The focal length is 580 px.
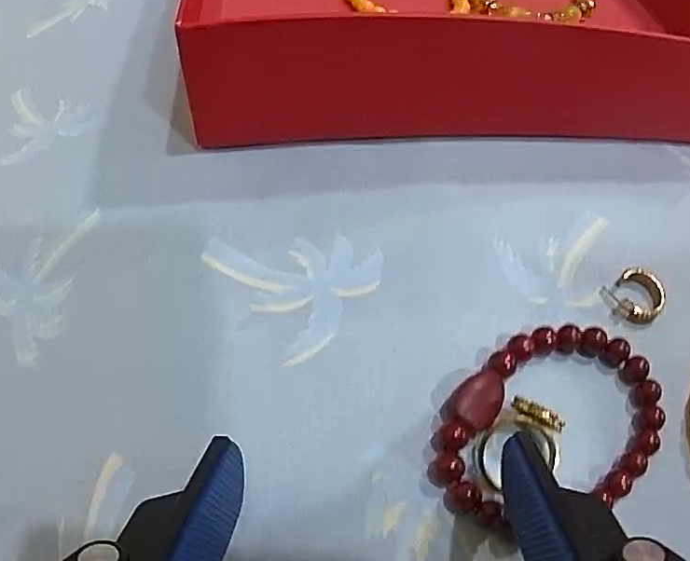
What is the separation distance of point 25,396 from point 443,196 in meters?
0.138

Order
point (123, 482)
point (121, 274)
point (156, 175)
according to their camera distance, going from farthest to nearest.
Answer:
point (156, 175) → point (121, 274) → point (123, 482)

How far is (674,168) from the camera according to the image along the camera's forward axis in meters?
0.194

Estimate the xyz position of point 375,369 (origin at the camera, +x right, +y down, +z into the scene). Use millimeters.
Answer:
(8, 23, 146)

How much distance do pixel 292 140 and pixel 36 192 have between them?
9.0 cm

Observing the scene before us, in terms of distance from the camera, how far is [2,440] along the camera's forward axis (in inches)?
5.05

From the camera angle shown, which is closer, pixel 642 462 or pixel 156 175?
pixel 642 462

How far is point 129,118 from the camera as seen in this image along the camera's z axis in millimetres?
195

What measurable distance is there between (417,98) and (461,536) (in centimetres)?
12.8

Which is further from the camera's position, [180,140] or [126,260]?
[180,140]

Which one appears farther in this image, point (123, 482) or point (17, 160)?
point (17, 160)

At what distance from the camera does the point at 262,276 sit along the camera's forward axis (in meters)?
0.160

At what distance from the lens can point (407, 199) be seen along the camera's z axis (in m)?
0.177

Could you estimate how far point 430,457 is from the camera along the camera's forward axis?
0.438 feet

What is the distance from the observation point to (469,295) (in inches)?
6.26

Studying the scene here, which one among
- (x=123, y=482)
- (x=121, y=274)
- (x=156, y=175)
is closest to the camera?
(x=123, y=482)

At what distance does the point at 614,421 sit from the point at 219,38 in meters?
0.150

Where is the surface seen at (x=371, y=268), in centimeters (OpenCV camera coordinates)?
(0.8, -0.3, 16.3)

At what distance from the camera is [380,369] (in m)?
0.146

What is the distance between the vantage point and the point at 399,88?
6.70 inches

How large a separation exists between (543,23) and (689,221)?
0.090 metres

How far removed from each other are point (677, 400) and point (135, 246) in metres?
0.165

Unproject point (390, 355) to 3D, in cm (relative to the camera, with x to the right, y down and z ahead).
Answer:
(1.2, 1.9, 14.8)
